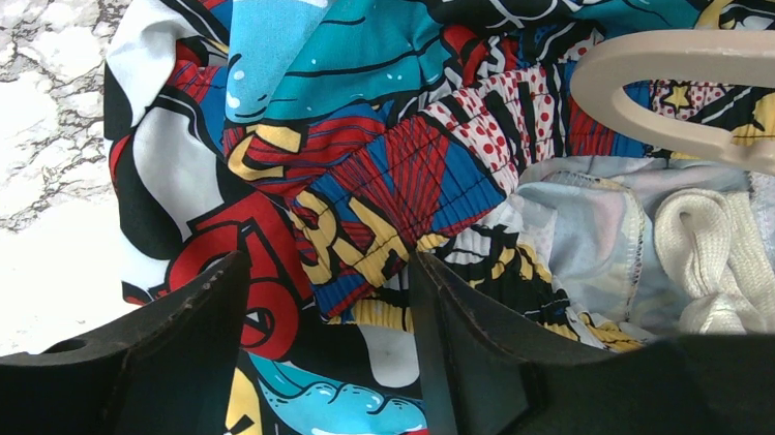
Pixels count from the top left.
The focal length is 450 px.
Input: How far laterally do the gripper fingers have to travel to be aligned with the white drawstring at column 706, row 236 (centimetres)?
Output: right: 14.7 cm
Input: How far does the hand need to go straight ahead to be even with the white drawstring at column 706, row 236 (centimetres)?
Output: 2.0 cm
